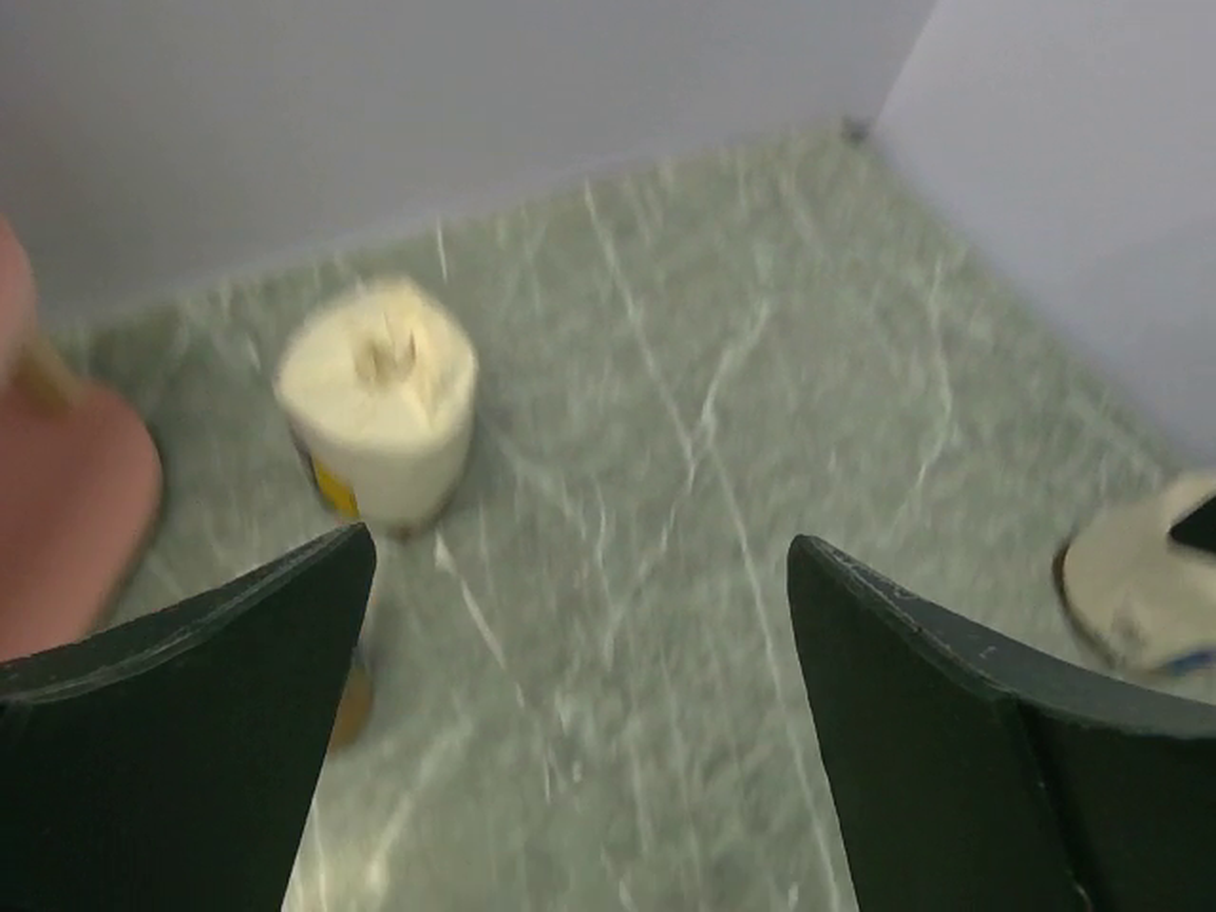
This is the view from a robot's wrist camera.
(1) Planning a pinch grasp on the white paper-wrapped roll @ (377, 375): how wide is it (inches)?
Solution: 4.4
